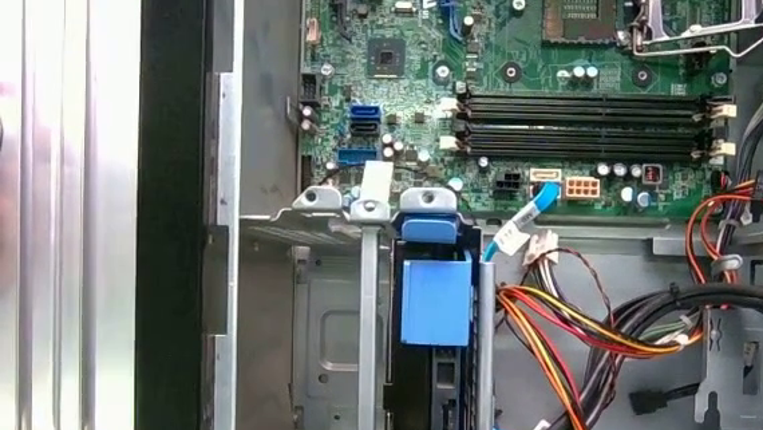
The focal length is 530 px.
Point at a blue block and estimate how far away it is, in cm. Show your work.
Position in the image: (435, 285)
Edge pixels: (435, 344), (437, 261)
Apparent size = sqrt((437 - 435)^2 + (344 - 261)^2) = 83 px
True size ≈ 2.6 cm
Distance = focal length * true size / apparent size = 530 * 2.6 / 83 = 16.6 cm
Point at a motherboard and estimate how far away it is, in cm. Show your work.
Position in the image: (483, 74)
Edge pixels: (302, 83), (729, 87)
Apparent size = sqrt((729 - 302)^2 + (87 - 83)^2) = 427 px
True size ≈ 24.5 cm
Distance = focal length * true size / apparent size = 530 * 24.5 / 427 = 30.4 cm
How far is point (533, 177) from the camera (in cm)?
30.0
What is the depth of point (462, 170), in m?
0.304
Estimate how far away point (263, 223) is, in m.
0.173
